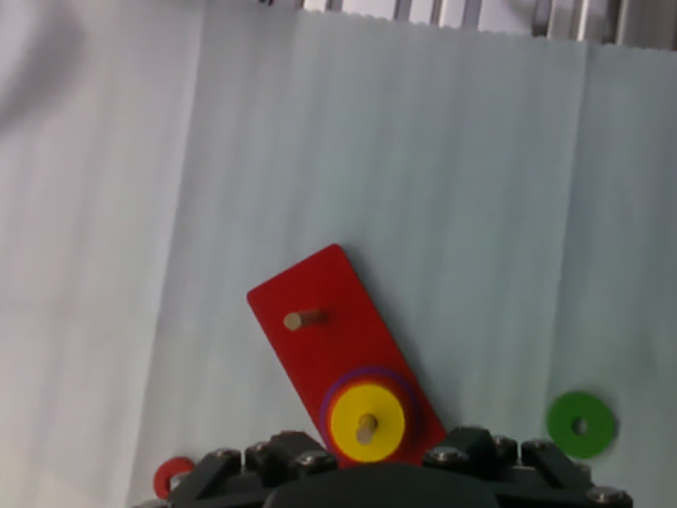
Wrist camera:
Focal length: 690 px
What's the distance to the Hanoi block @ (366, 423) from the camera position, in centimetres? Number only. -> 32.7
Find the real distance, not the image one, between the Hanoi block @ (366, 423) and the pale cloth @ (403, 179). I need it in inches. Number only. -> 5.4
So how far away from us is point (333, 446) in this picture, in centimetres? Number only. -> 35.5
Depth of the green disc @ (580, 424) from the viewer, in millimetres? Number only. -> 359
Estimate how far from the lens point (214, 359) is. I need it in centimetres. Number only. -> 38.8
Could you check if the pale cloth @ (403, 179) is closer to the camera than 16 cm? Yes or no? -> No
